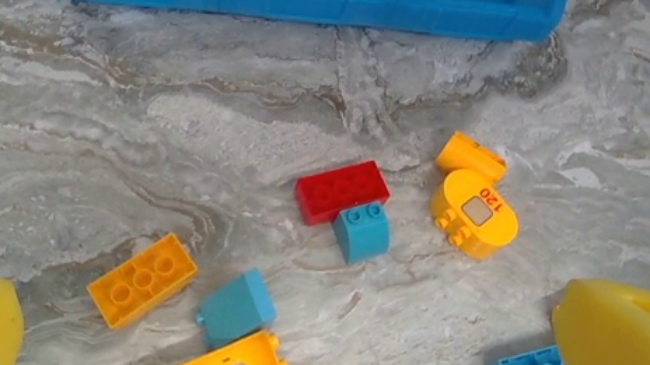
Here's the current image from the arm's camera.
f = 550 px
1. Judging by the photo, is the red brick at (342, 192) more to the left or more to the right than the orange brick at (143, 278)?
right
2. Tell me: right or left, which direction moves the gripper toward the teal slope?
left
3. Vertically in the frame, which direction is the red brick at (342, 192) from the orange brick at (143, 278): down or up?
up
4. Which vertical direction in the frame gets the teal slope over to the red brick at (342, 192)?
up
